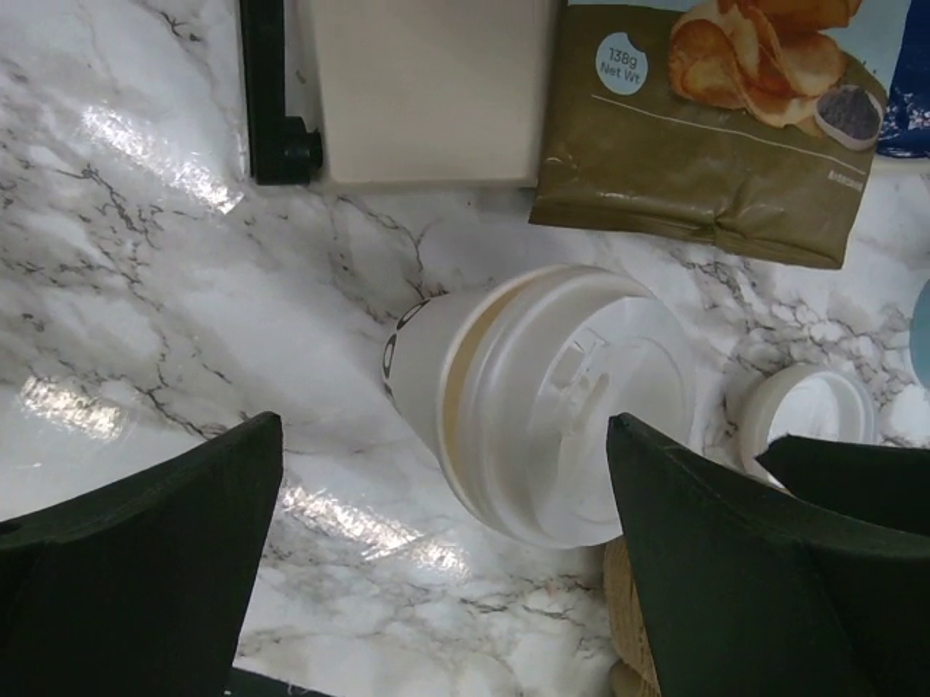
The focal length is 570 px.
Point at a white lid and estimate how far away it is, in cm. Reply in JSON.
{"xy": [818, 402], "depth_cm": 36.4}
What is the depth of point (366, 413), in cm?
26.7
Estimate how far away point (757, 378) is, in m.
0.372
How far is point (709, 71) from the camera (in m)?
0.263
